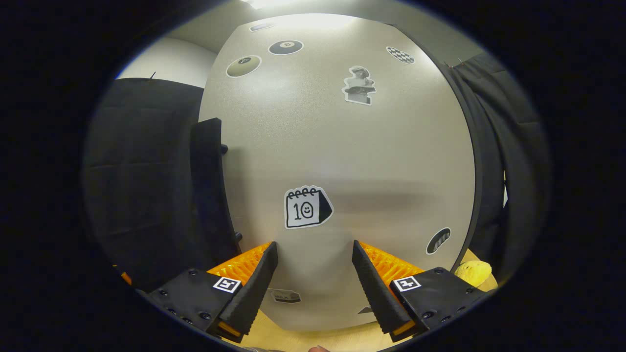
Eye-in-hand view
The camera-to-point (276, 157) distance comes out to 14.3 centimetres.
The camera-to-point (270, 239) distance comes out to 14.7 centimetres.
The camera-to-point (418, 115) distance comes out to 14.1 centimetres.
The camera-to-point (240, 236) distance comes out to 14.5 centimetres.
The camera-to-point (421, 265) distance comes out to 15.1 centimetres.
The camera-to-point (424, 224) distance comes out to 14.8 centimetres.
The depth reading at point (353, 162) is 14.3 centimetres.
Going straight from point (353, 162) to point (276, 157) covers 7.3 centimetres.
